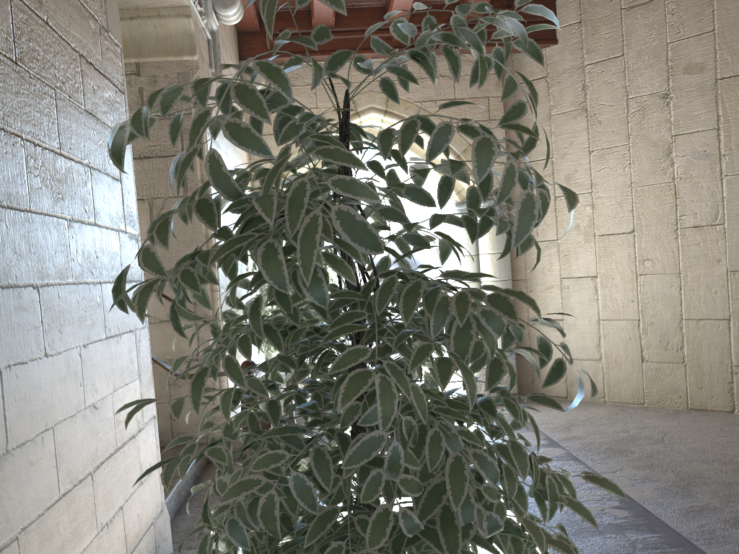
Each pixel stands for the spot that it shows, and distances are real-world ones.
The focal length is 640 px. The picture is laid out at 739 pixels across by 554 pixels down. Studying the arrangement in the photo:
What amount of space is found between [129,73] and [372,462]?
2.88 meters

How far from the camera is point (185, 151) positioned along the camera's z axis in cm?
93

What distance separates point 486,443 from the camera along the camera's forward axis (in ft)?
3.31

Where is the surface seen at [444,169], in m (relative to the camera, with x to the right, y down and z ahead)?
(0.12, -0.22, 1.04)

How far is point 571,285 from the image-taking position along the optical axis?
5289mm

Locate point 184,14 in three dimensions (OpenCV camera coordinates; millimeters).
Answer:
(-884, -1395, 3053)

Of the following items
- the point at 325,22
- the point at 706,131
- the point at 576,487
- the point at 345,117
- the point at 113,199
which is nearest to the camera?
the point at 345,117

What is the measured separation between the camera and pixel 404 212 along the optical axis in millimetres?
1147

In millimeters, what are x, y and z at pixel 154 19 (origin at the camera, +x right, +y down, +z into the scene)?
(-1022, -1367, 3044)

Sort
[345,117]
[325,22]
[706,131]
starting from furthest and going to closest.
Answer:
[325,22], [706,131], [345,117]

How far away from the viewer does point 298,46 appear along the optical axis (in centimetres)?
505

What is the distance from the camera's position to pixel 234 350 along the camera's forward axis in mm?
1125

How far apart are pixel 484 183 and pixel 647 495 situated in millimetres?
2717

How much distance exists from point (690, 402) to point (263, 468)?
473 cm

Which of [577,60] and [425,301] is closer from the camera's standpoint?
[425,301]

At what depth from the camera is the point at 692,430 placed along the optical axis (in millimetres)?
4250

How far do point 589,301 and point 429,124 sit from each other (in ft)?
15.2

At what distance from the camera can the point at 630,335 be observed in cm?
502

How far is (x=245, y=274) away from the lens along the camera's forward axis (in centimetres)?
107

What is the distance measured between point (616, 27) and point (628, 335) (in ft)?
7.77

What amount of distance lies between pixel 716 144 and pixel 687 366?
1614 millimetres

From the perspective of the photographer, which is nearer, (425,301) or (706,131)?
(425,301)
